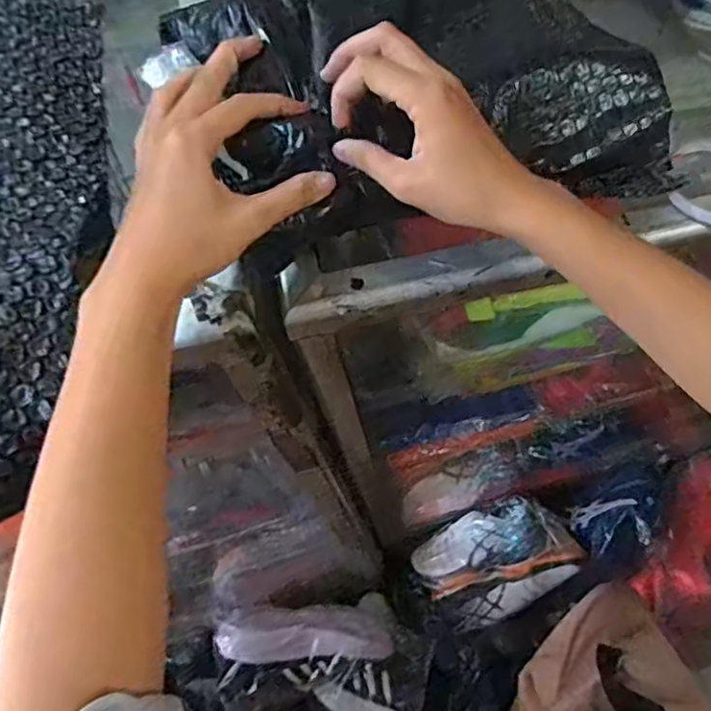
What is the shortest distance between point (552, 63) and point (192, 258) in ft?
0.87

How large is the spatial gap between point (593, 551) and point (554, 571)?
10.2 cm

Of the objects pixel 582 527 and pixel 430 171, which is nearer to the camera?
pixel 430 171

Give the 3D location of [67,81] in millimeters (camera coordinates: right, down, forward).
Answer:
(-217, -215, 512)

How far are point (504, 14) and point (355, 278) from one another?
21.7cm

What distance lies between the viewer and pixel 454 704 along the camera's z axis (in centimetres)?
106.9

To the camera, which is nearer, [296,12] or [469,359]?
[296,12]

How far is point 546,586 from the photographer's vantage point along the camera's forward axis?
1009mm

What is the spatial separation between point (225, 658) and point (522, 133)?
0.94 m

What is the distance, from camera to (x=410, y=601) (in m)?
1.16

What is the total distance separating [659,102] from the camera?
399mm

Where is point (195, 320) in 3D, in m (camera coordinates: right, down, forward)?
(-0.092, -0.023, 0.397)

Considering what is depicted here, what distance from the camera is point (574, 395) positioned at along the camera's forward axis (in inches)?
43.00

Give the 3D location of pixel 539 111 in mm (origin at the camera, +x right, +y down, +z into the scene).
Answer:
(125, -165, 390)

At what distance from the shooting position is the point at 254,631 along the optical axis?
41.28 inches

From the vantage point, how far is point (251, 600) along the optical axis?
3.555ft

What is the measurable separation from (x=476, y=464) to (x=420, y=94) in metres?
0.86

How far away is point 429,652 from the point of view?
3.568ft

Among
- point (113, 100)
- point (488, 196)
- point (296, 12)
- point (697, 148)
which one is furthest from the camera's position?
point (113, 100)

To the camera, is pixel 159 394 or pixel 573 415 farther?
pixel 573 415

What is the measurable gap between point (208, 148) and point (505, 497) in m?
0.87

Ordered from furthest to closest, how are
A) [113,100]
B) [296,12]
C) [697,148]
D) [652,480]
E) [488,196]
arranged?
[652,480] → [113,100] → [697,148] → [296,12] → [488,196]

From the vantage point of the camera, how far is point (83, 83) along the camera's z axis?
1.680 feet
